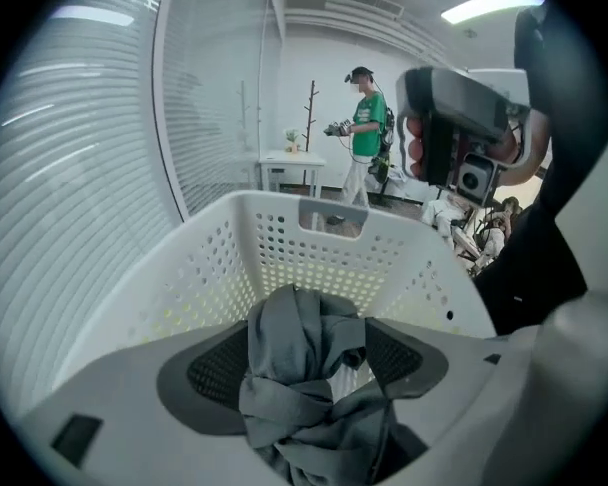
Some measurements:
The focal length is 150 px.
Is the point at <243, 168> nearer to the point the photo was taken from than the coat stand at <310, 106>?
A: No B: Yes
B
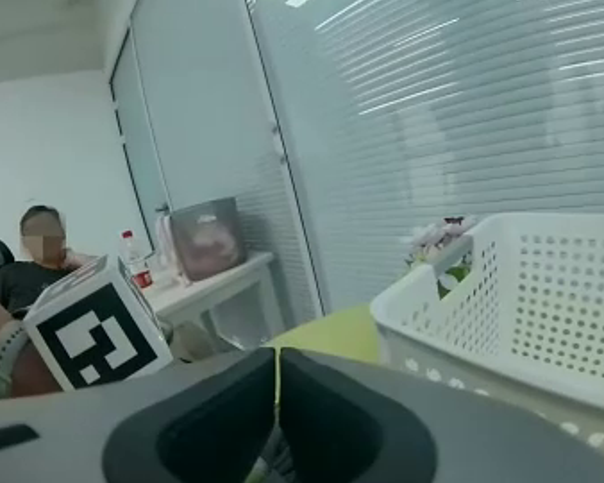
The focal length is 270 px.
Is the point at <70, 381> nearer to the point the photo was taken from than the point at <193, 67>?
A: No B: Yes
B
